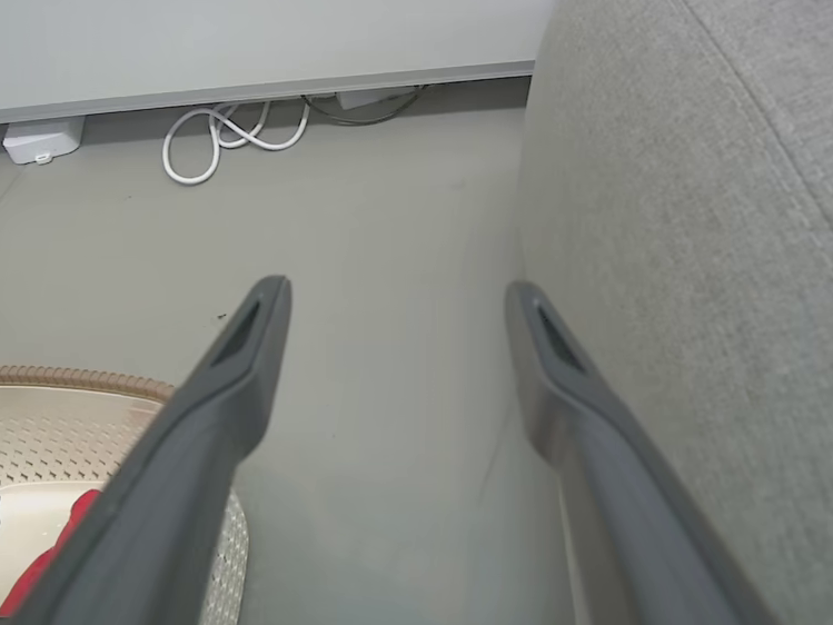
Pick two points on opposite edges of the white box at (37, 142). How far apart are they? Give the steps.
True span: about 9.9 cm
Edges: (4, 146), (80, 138)
Apparent span = sqrt((80 - 4)^2 + (146 - 138)^2) = 76 px
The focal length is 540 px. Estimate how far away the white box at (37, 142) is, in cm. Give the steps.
Distance = focal length * true span / apparent span = 540 * 9.9 / 76 = 70.3 cm
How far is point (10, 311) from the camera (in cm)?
57.5
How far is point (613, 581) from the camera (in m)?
0.060
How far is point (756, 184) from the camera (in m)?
0.154
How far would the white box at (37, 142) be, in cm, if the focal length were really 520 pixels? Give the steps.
Distance = focal length * true span / apparent span = 520 * 9.9 / 76 = 67.7 cm
